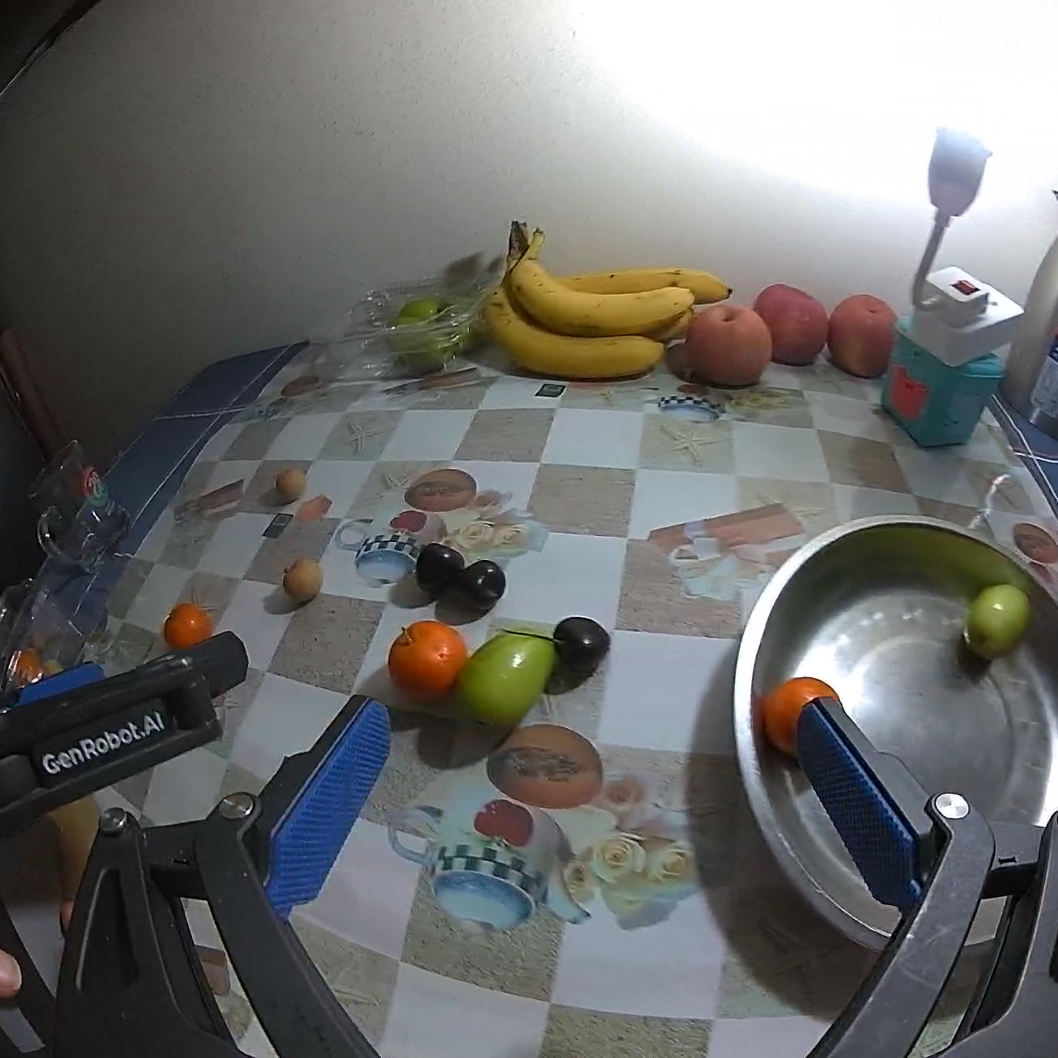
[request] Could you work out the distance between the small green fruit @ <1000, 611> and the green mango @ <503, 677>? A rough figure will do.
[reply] 0.26 m.
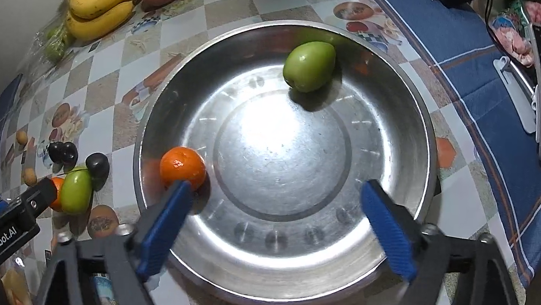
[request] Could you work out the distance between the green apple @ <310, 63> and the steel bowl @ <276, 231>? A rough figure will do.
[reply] 0.14 m.
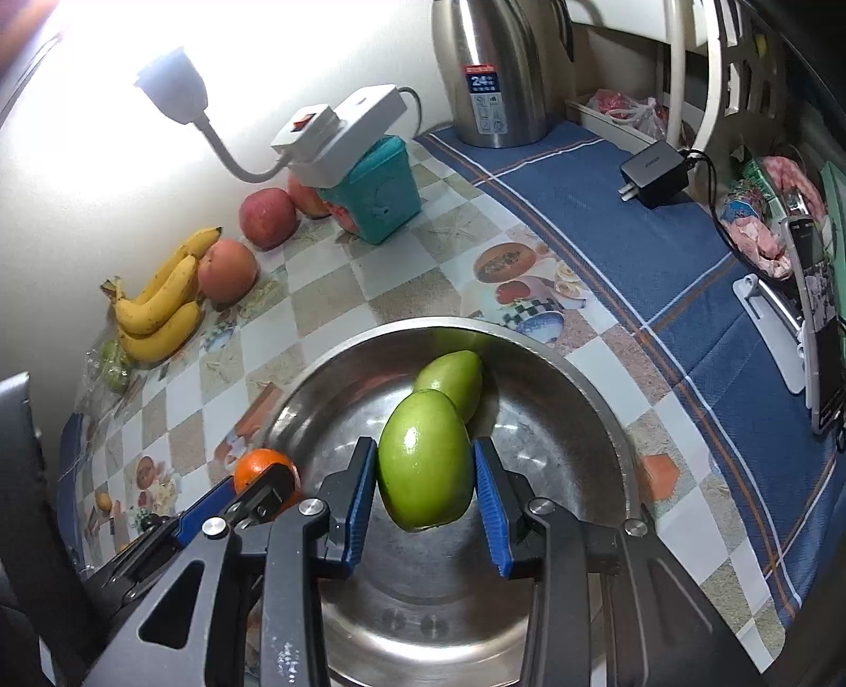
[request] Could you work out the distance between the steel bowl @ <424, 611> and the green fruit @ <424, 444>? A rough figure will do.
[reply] 0.13 m.
